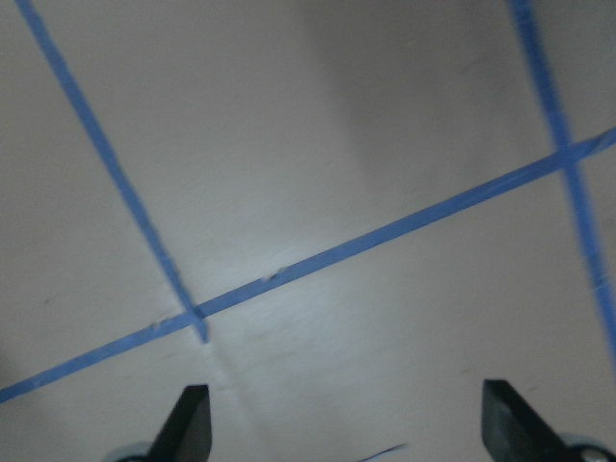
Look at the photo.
How far into the scene is the point at (x=184, y=354), counting from the camera? Reply in plain English.
Answer: From the viewpoint of this photo, the point at (x=184, y=354) is 31.5 centimeters away.
How far from the camera would you say the point at (x=287, y=97) is? Reply in plain English.
Answer: Looking through the camera, the point at (x=287, y=97) is about 25.8 centimeters away.
What's the depth to the point at (x=243, y=258)? Reply in plain English.
Answer: The z-distance from the camera to the point at (x=243, y=258) is 29.0 centimeters.
what depth is the point at (x=387, y=137) at
Reply in plain English.
Answer: The camera depth at the point at (x=387, y=137) is 26.1 centimeters.
What depth does the camera see the point at (x=159, y=372) at? Reply in plain English.
Answer: In camera coordinates, the point at (x=159, y=372) has a depth of 32.0 centimeters.
Quick one: depth of the point at (x=151, y=270)? Reply in plain English.
Answer: The camera sees the point at (x=151, y=270) at a depth of 29.8 centimeters.
